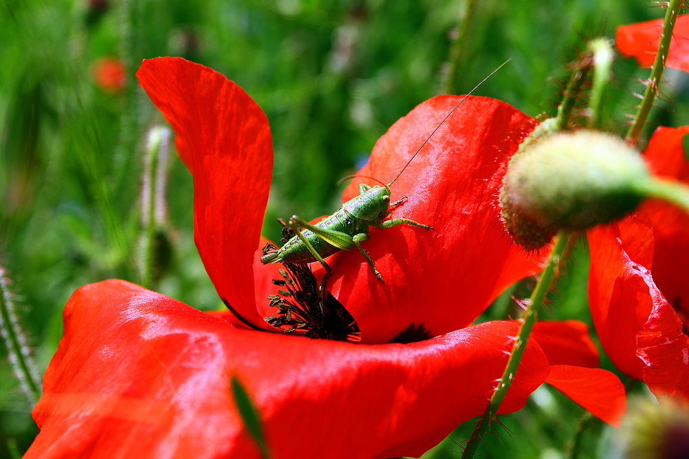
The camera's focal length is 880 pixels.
Question: Tell me how long the green grasshopper seen at (347, 221) is, end to end. Report lengths in cm. Roughly is fine. Write numbers in words.
Answer: four centimetres

Question: How long is the red poppy petal seen at (219, 168)? Report lengths in cm. Roughly is fine. Write numbers in words.
Answer: four centimetres

Question: Tell me how far into the scene the red poppy petal seen at (219, 168) sits, measured from the camera. Report lengths in cm. Roughly is fine. Write numbers in words.
Answer: eleven centimetres

